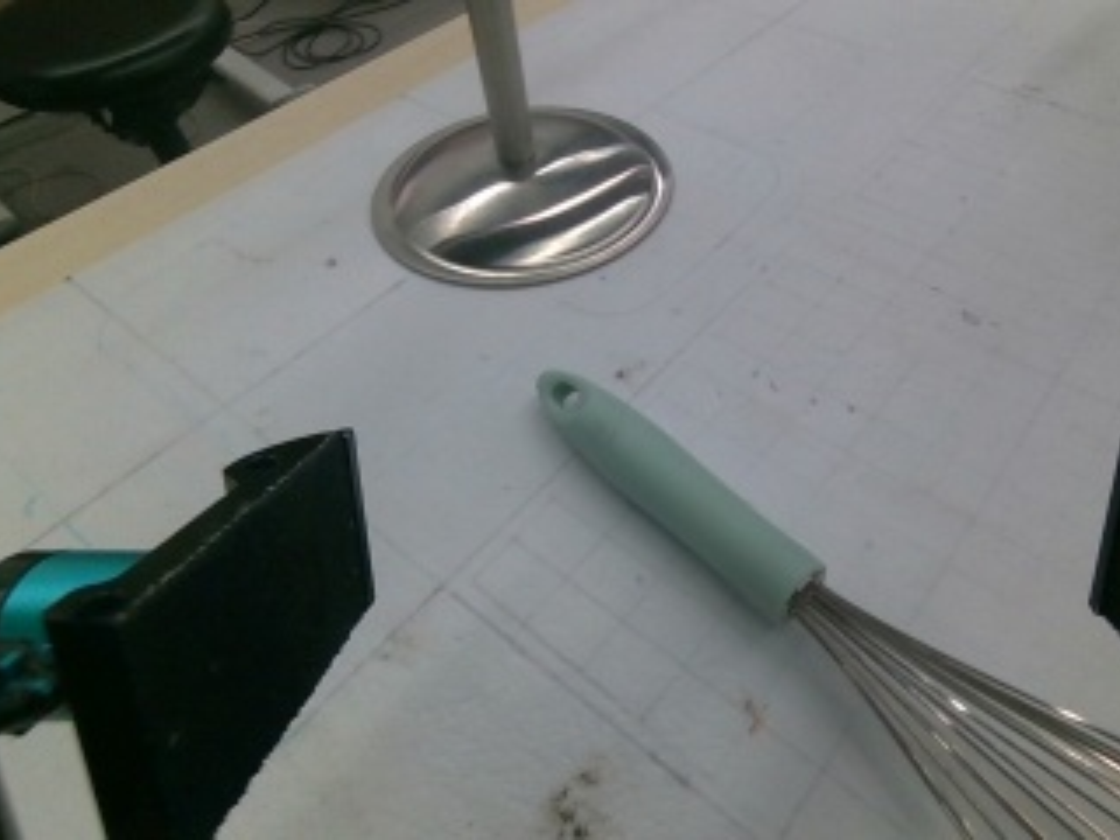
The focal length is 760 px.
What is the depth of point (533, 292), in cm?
33.3
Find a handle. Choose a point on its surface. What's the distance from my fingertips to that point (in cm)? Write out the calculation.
Where the fingertips would meet: pixel (719, 470), depth ≈ 11.4 cm
Handle: pixel (631, 453), depth ≈ 25.1 cm
Ahead = object depth - fingertip depth = 25.1 - 11.4 = 13.7 cm
Right of the fingertips ≈ -1.7 cm
Down from the fingertips ≈ 0.3 cm
Straight-line distance = √(ahead² + right² + down²) = √(13.7² + (-1.7)² + 0.3²) = 13.8 cm
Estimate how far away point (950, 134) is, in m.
0.402
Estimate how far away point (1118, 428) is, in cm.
27.6
